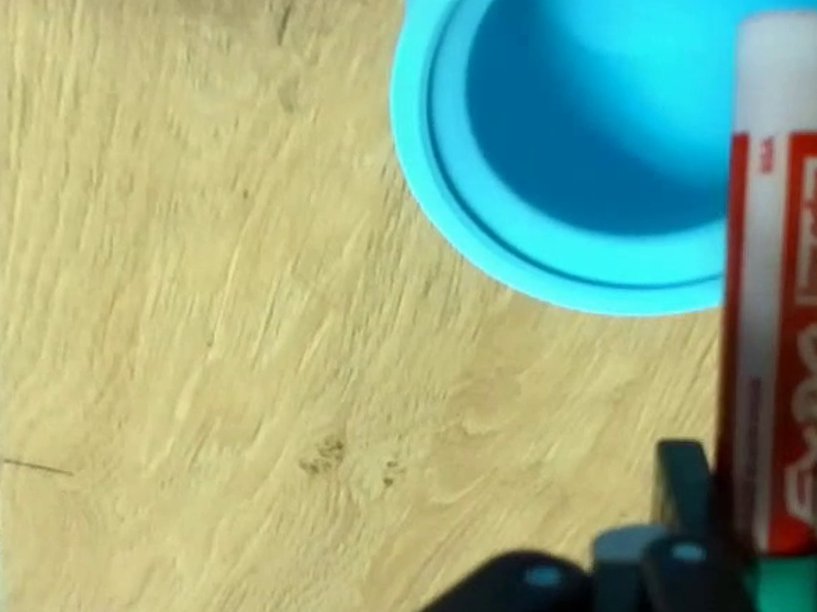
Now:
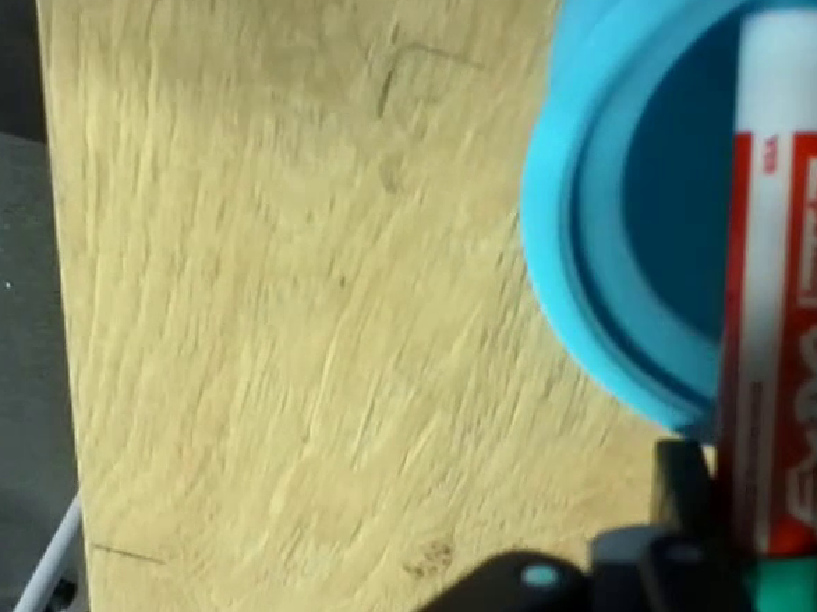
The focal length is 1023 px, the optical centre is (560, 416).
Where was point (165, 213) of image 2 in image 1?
[84, 133]
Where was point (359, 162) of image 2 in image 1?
[260, 85]
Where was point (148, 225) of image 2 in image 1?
[68, 143]
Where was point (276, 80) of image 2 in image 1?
[189, 12]
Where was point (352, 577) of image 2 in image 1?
[252, 477]
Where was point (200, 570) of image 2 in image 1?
[107, 479]
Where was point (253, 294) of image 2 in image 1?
[164, 207]
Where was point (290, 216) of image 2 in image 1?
[199, 134]
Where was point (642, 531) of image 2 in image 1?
on the gripper
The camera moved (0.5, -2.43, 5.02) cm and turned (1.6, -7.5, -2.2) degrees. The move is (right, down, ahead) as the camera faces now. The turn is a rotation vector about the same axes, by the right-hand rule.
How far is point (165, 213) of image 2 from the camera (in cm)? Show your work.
In image 1: (84, 133)
Lens distortion: small
Corrected for the turn = (84, 133) rotated by (-1.6, 7.5, 2.2) degrees = (251, 162)
Parallax in x = 251 - 165 = 86 px
Pixels from centre = 251 - 560 = -309 px
Depth = (focal length × move right - pixels from centre × move ahead) / parallax = (1023 × 0.5 - (-309) × 5.02) / 86 = (511.5 - (-1551.18)) / 86 = 2062.68 / 86 = 24.0 cm
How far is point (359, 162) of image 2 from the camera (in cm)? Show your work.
In image 1: (260, 85)
Lens distortion: small
Corrected for the turn = (260, 85) rotated by (-1.6, 7.5, 2.2) degrees = (414, 117)
Parallax in x = 414 - 359 = 55 px
Pixels from centre = 414 - 560 = -146 px
Depth = (focal length × move right - pixels from centre × move ahead) / parallax = (1023 × 0.5 - (-146) × 5.02) / 55 = (511.5 - (-732.92)) / 55 = 1244.42 / 55 = 22.6 cm
